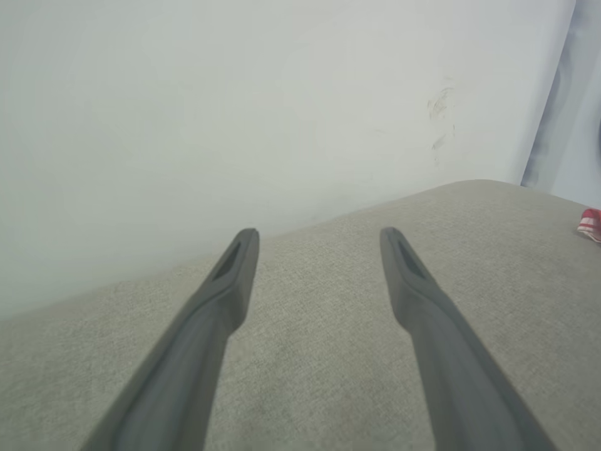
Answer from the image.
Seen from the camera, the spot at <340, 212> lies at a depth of 645 millimeters.
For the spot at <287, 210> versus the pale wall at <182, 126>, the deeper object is the spot at <287, 210>.
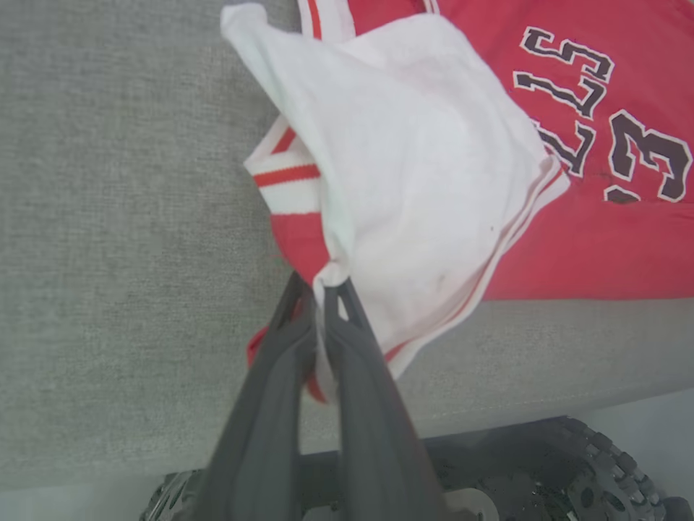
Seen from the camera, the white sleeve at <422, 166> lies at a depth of 127 millimeters.
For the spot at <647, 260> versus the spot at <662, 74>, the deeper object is the spot at <662, 74>.
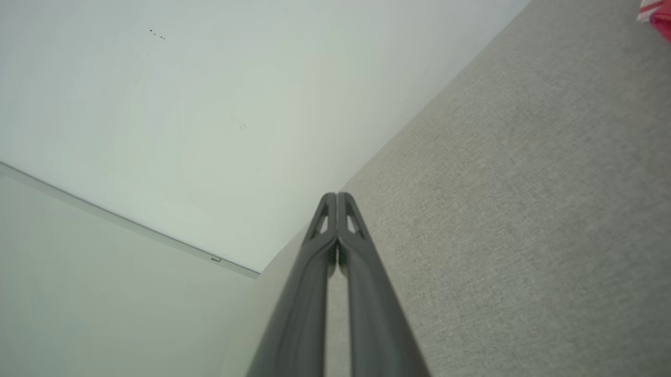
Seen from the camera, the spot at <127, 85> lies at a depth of 653 millimeters.
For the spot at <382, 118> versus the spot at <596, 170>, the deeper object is the spot at <382, 118>.
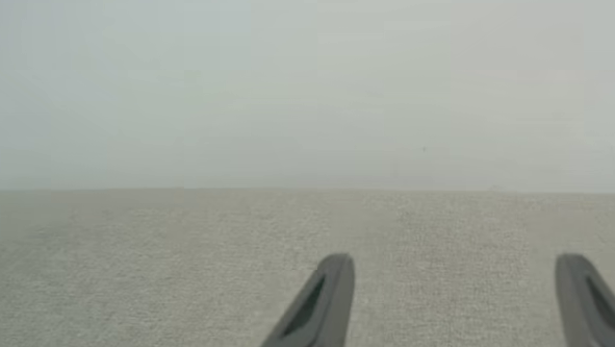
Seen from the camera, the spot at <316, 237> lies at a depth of 411 millimeters.
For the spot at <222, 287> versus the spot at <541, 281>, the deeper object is the spot at <222, 287>.
